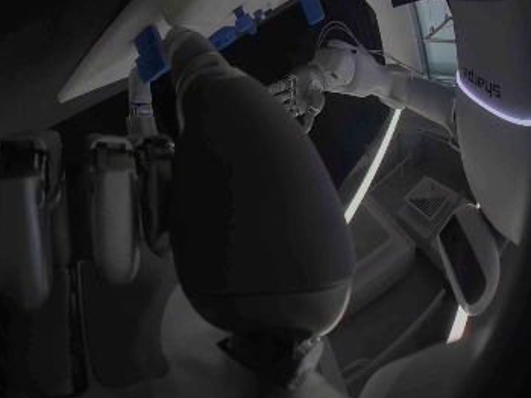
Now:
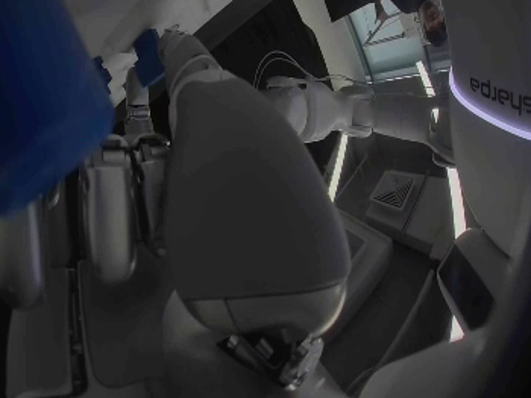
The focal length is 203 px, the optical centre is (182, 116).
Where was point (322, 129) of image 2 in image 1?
[364, 89]
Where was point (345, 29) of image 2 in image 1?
[408, 19]
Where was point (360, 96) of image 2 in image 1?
[400, 74]
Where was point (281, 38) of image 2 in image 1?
[342, 12]
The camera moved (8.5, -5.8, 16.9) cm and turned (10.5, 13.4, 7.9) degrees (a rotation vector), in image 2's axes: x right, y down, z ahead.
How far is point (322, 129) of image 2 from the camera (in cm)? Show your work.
Match in image 1: (364, 89)
Lens distortion: too large to triangulate
Depth ~ 39.3 cm
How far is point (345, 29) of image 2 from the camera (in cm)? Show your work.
Match in image 1: (408, 19)
Lens distortion: too large to triangulate
Depth ~ 250.3 cm
